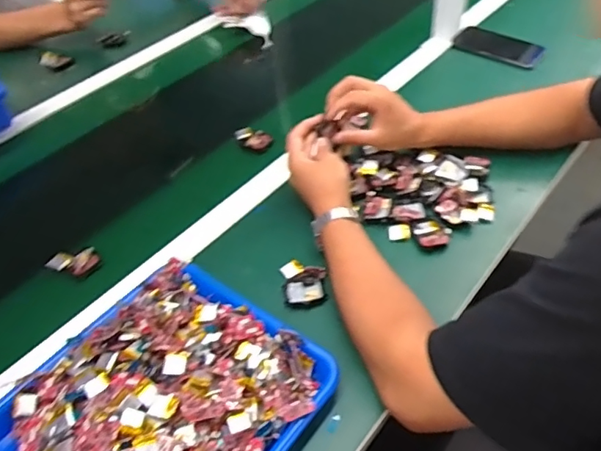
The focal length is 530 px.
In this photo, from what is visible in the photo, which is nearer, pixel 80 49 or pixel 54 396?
pixel 54 396

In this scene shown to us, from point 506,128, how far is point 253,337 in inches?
16.90

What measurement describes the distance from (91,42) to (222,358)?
869mm

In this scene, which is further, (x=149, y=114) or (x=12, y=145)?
(x=149, y=114)

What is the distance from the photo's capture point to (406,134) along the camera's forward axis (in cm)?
68.9

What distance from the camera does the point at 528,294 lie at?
1.290 ft

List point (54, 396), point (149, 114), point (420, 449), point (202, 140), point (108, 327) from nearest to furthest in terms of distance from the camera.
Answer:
1. point (54, 396)
2. point (108, 327)
3. point (420, 449)
4. point (149, 114)
5. point (202, 140)

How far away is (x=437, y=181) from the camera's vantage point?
2.282ft

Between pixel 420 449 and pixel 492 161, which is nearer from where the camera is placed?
pixel 492 161

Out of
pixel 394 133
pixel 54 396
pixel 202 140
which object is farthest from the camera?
pixel 202 140

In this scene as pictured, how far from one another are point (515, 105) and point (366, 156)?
20.8 cm

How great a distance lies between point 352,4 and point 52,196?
2.666 ft

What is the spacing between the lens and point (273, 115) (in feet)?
3.148

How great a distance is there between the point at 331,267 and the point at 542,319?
25.1cm

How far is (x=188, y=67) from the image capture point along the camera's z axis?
1.058 metres

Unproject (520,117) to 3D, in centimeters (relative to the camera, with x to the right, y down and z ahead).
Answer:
(29.1, -14.2, 68.6)

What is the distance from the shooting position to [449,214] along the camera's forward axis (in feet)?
2.150

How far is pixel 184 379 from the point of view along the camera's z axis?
0.505m

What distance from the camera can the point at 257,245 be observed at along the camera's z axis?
0.666m

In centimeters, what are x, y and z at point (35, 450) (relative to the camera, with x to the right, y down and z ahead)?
(-22.6, 19.2, 46.5)

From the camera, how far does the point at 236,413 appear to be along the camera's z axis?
0.481 metres

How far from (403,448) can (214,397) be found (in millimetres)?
495

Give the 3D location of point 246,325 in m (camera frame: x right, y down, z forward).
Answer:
(-0.055, 0.103, 0.550)
